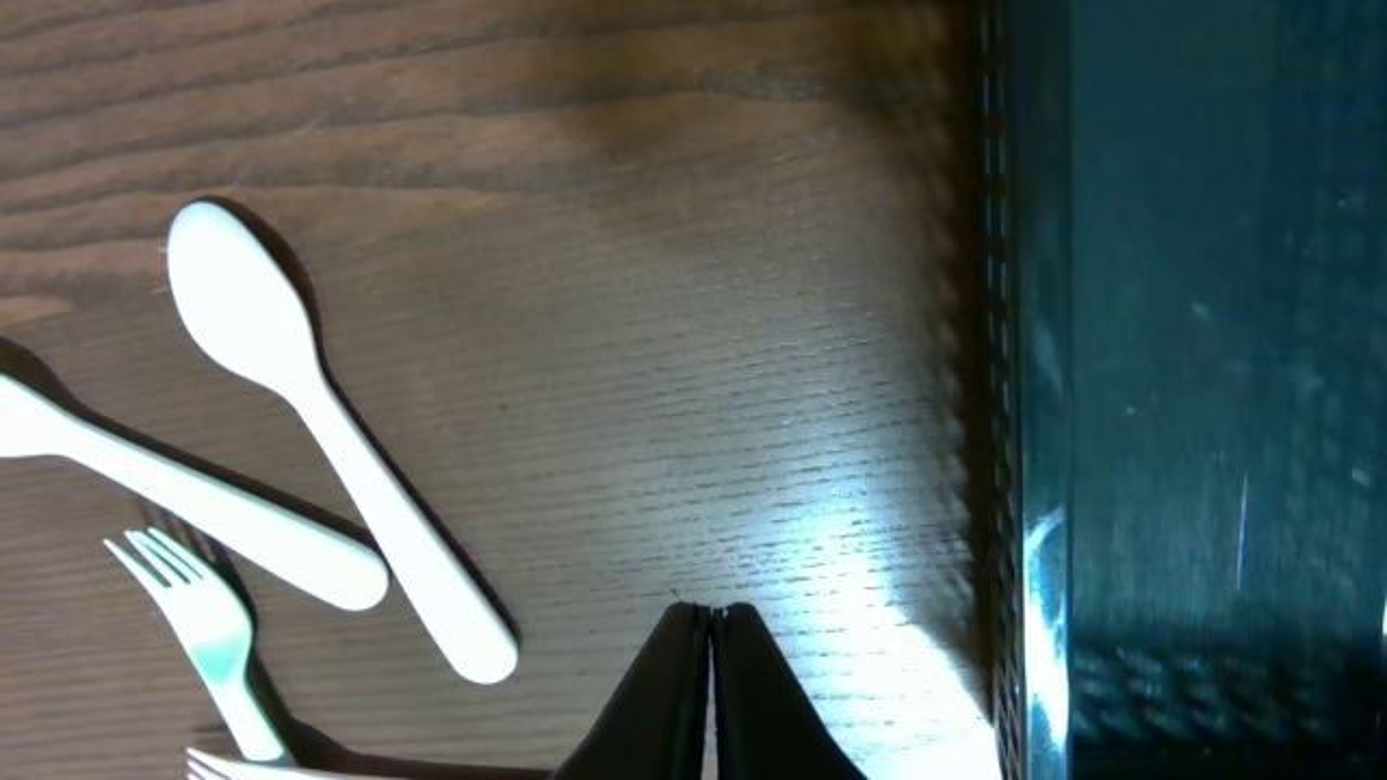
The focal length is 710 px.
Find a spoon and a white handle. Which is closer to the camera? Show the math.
Spoon: at (243, 313), depth ≈ 19.0 cm
White handle: at (469, 631), depth ≈ 21.5 cm
Compare the depths: 19.0 < 21.5
Closer: spoon
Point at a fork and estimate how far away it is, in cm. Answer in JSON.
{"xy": [196, 596], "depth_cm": 21.8}
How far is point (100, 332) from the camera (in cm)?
20.3
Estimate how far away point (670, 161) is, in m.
0.176
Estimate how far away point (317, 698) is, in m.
0.232
